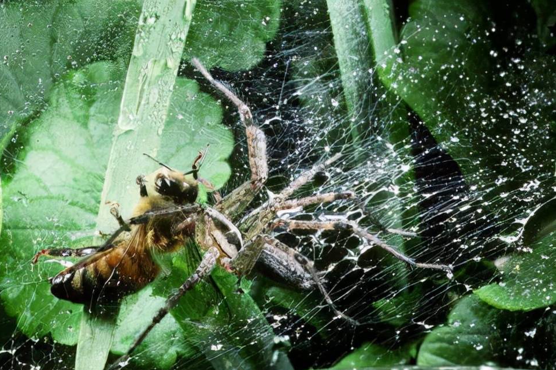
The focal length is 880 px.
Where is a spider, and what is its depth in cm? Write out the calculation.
Pixel: (207, 228)
Edge pixels: (33, 260), (403, 232)
Apparent span = √((403 - 33)² + (260 - 232)²) = 371 px
Physical span ≈ 2.9 cm
Depth = focal length · physical span / apparent span = 880 · 2.9 / 371 = 6.9 cm
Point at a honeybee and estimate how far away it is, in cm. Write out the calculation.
Pixel: (133, 240)
Edge pixels: (67, 299), (204, 155)
Apparent span = √((204 - 67)² + (299 - 155)²) = 199 px
Physical span ≈ 1.5 cm
Depth = focal length · physical span / apparent span = 880 · 1.5 / 199 = 6.6 cm
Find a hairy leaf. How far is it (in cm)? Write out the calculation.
Pixel: (77, 186)
Edge pixels: (6, 307), (178, 80)
Apparent span = √((178 - 6)² + (307 - 80)²) = 285 px
Physical span ≈ 2.3 cm
Depth = focal length · physical span / apparent span = 880 · 2.3 / 285 = 7.1 cm
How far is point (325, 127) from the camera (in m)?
0.068
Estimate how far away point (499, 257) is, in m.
0.069
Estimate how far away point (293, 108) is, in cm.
6.9
